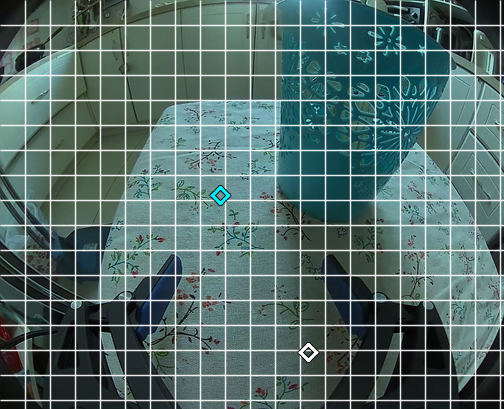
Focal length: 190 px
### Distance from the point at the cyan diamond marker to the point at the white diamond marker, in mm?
About 144 mm.

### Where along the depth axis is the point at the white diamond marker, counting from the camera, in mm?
About 90 mm.

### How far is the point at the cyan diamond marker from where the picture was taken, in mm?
About 172 mm.

